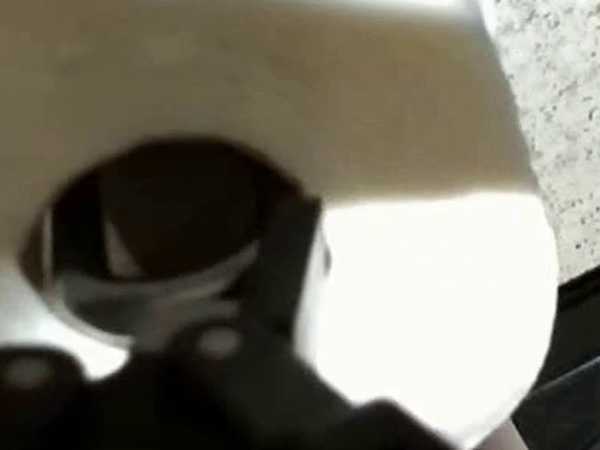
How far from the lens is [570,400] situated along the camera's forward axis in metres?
0.544

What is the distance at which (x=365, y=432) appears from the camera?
0.098 metres

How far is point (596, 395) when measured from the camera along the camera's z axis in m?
0.546

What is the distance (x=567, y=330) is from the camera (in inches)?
21.75

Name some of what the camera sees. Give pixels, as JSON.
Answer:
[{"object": "paper towel", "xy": [105, 11]}]

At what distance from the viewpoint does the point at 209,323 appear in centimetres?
12.1

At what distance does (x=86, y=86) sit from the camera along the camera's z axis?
149 mm

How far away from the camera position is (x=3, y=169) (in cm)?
15.3
